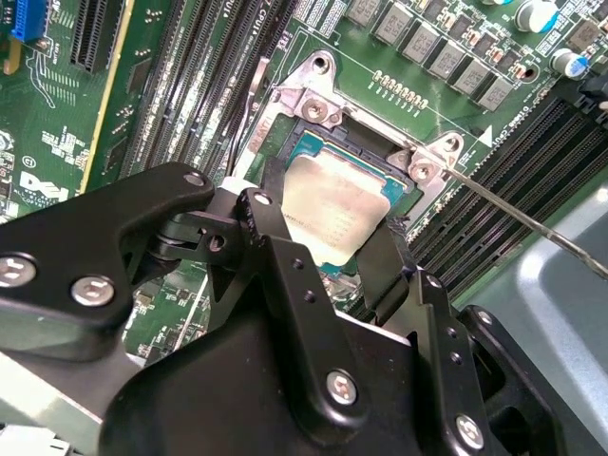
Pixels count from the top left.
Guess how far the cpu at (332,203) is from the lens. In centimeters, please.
It's roughly 14.3 cm from the lens.
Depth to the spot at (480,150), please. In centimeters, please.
It's roughly 14.0 cm from the lens.
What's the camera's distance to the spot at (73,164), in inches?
Around 5.8 in.
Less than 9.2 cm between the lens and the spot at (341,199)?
no
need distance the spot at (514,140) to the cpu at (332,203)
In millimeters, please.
Roughly 71 mm.
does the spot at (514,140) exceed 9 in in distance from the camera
no
